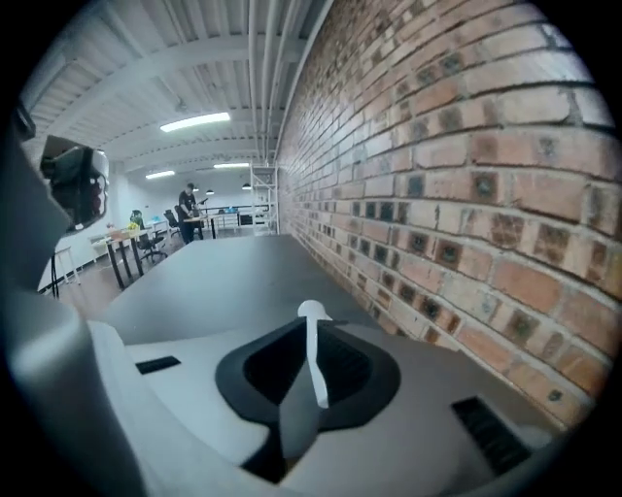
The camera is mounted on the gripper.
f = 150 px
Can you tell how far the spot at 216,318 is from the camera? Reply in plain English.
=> Seen from the camera, the spot at 216,318 lies at a depth of 29.8 cm.
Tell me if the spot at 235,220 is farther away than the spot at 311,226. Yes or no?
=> yes
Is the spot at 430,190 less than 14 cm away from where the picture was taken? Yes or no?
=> no
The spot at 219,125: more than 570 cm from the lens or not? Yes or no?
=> no
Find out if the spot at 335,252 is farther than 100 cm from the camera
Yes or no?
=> no
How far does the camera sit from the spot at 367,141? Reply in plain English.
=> The camera is separated from the spot at 367,141 by 37.7 cm.
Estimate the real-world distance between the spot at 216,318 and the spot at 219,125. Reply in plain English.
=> From the spot at 216,318 to the spot at 219,125 it is 425.5 cm.
